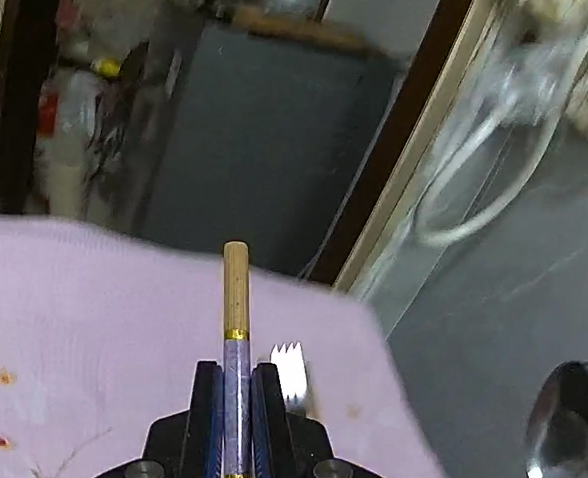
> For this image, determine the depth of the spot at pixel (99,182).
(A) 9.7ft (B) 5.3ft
B
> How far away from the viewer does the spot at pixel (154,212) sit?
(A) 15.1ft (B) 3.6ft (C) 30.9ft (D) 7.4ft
B
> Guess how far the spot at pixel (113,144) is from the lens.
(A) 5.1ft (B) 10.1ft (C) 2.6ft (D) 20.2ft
A
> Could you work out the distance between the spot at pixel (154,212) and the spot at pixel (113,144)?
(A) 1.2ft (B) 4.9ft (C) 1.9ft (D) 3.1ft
C
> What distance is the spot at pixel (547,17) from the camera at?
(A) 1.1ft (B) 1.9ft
B
